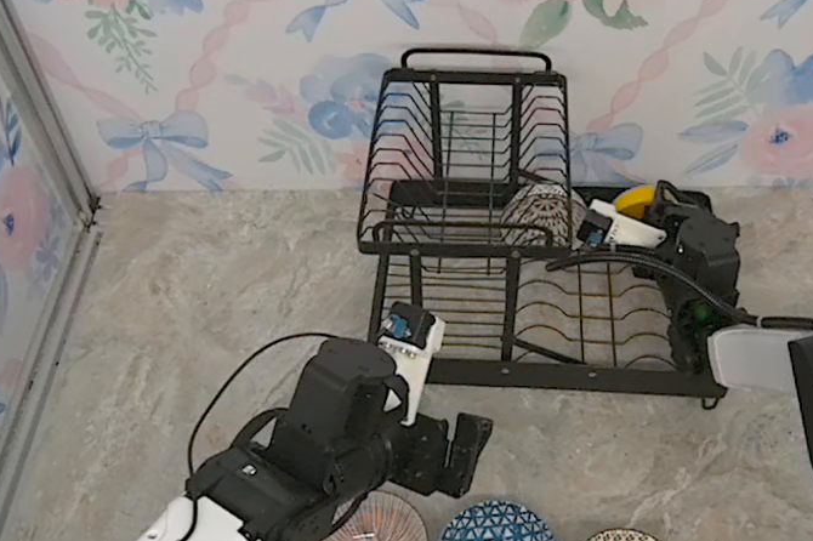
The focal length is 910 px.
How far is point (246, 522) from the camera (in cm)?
55.6
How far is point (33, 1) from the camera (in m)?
1.028
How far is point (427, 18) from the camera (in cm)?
105.7
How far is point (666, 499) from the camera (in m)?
0.955
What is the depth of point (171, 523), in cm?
54.6
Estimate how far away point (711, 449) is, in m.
0.999
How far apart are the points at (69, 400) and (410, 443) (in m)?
0.515
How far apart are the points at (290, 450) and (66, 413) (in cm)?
52.3
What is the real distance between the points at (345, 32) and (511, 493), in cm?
56.6
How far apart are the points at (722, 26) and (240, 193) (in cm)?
65.9
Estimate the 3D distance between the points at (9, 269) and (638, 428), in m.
0.762
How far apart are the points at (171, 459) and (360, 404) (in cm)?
44.6
